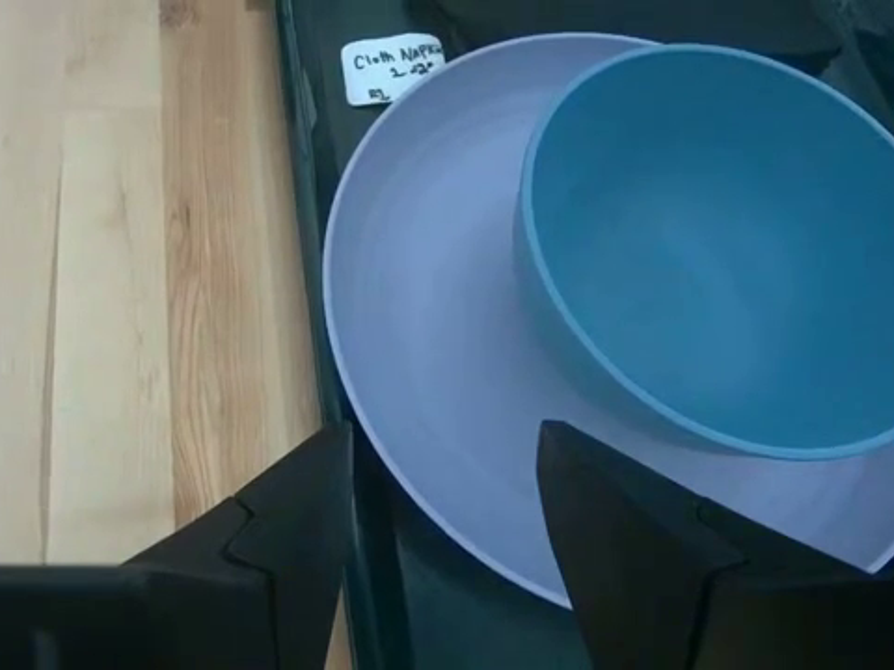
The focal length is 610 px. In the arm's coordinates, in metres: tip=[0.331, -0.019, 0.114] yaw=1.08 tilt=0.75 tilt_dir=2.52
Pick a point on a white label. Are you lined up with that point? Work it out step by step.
White label: at (390, 73)
Where the gripper would land if it went straight down: (379, 514)
Error right in the image ≈ 0.004 m
Error up in the image ≈ 0.211 m
Image right, in the arm's axes = (cos(yaw), sin(yaw)) = (cos(1.08), sin(1.08)) = (0.471, 0.882)
Image up, in the arm's axes = (-sin(yaw), cos(yaw)) = (-0.882, 0.471)
Move = error right * image right + error up * image up = 0.004 * (0.471, 0.882) + 0.211 * (-0.882, 0.471) = (-0.184, 0.103) m
New position = tip + move = (0.331, -0.019) + (-0.184, 0.103) = (0.147, 0.084) m
Distance to move = sqrt((-0.184)^2 + 0.103^2) = 0.211 m
Lined up (within 0.02 m)? 0.211 >= 0.02, so no
